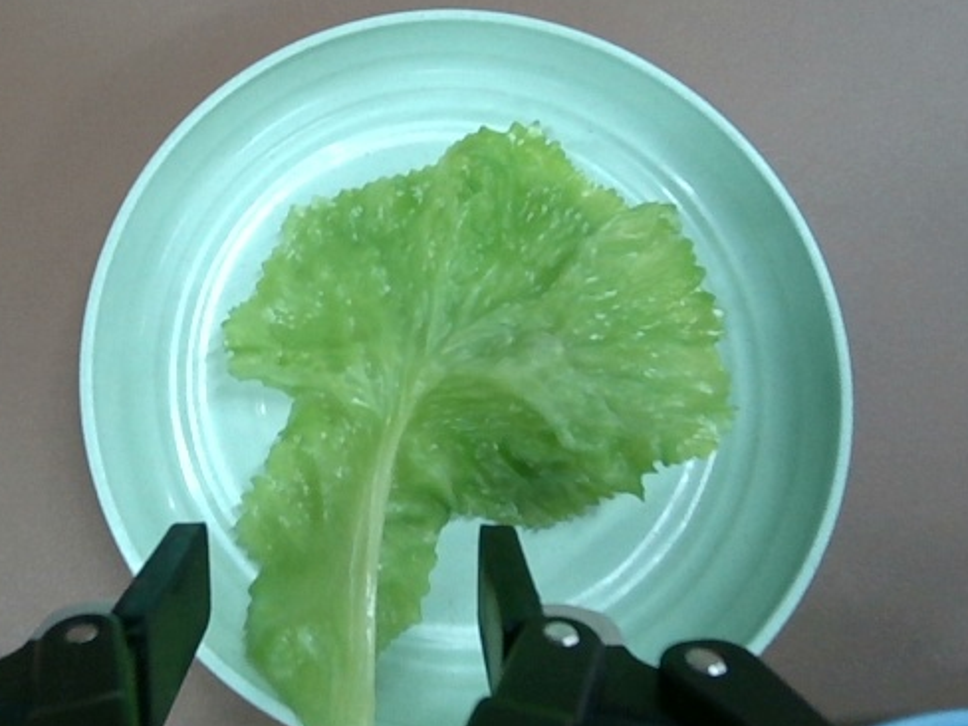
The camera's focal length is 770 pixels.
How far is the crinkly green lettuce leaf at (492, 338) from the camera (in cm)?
19.6
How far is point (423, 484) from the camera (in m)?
0.189
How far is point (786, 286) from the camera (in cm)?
21.4
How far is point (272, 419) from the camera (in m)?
0.207
